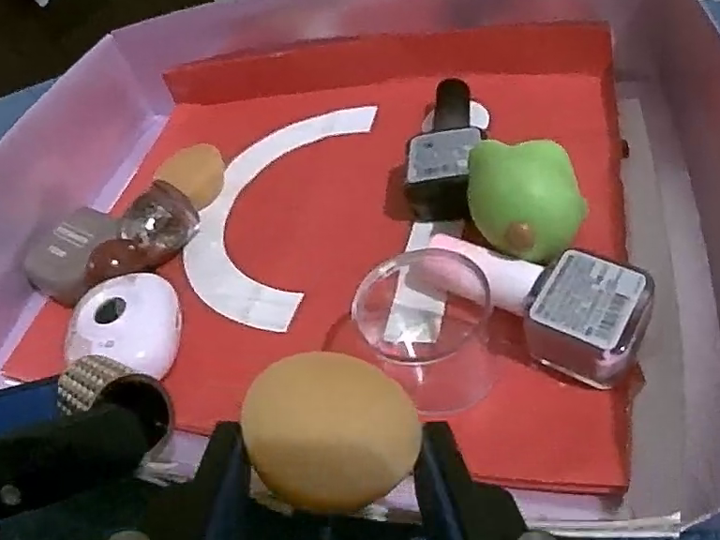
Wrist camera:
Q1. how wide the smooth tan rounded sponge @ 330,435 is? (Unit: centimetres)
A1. 3.5

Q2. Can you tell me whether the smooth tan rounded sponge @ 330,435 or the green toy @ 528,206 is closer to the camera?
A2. smooth tan rounded sponge

